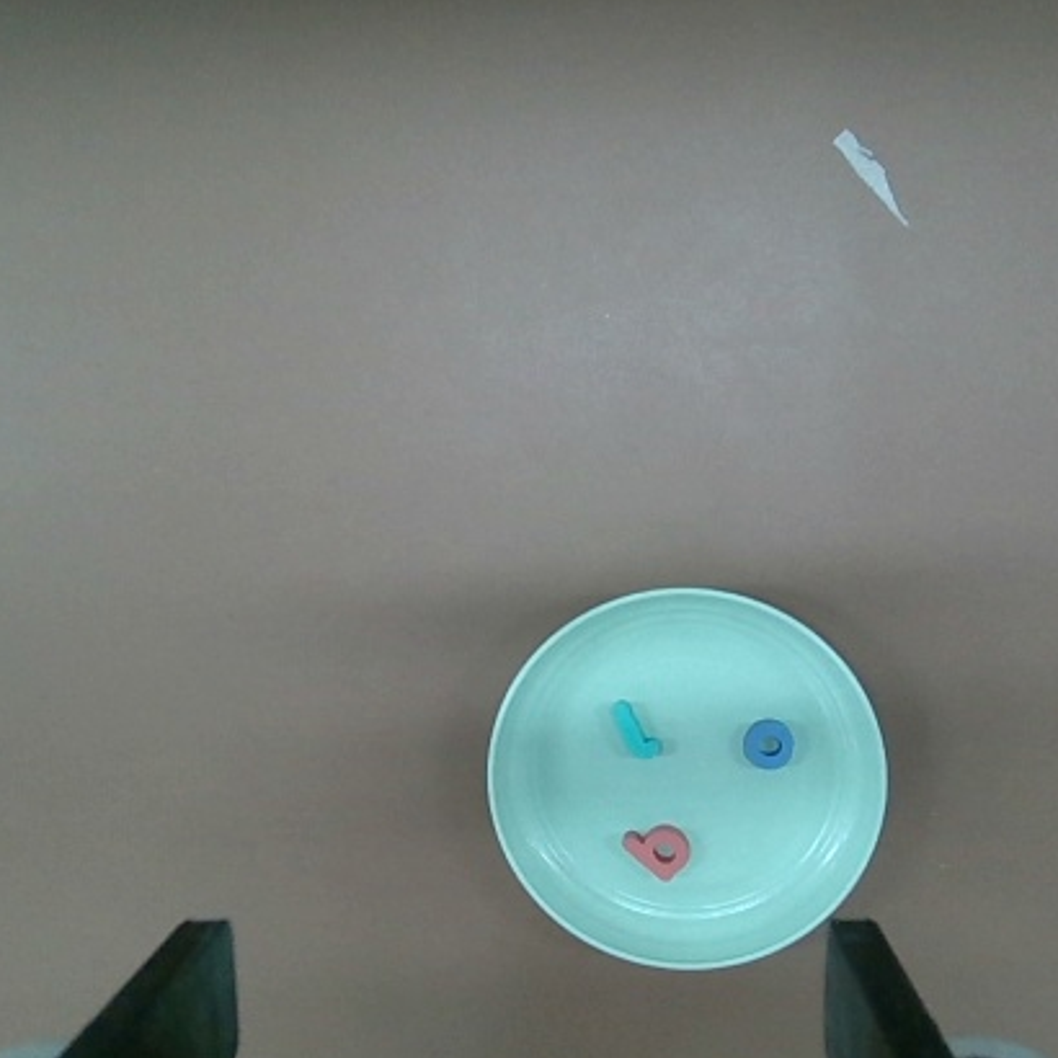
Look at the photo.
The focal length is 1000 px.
The round mint-green plate at x=705, y=661 — how wide is it in reality? 7.7 inches
Range to the round mint-green plate at x=705, y=661? 19.9 inches
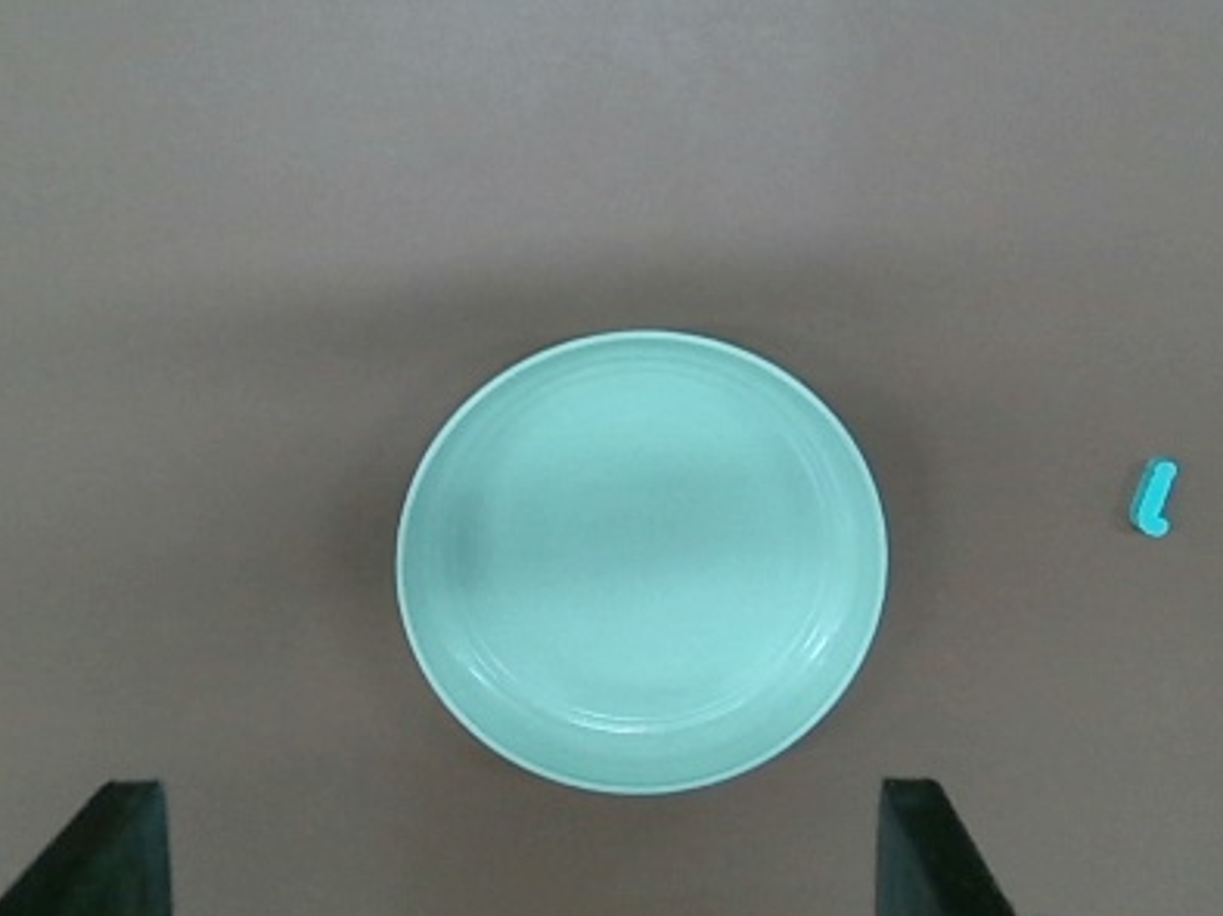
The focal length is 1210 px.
The green plate at x=644, y=554 — how wide is it in reality? 7.7 inches
Range to the green plate at x=644, y=554? 19.8 inches
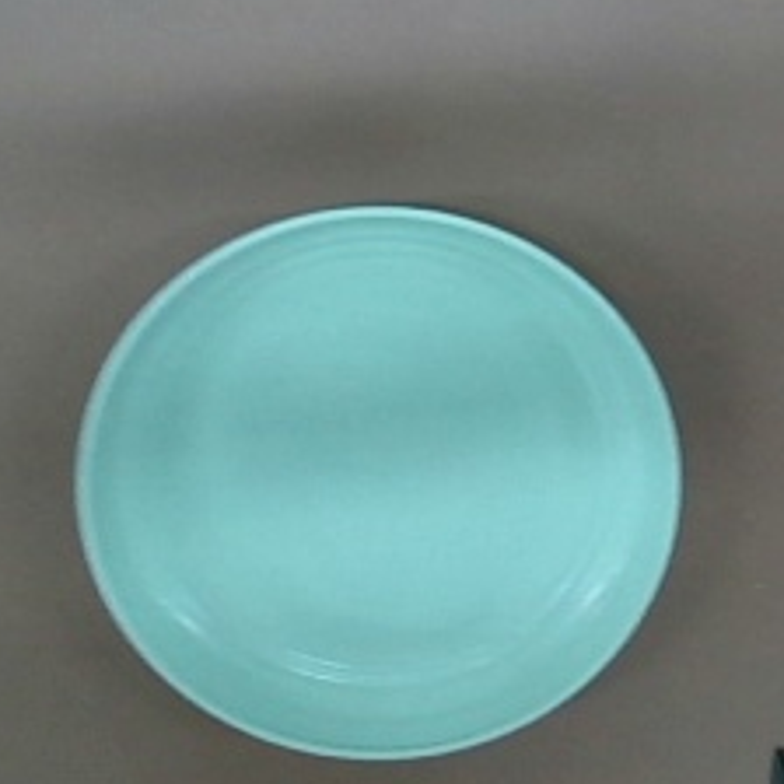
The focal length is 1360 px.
Range to the green plate at x=383, y=460? 18.3 inches
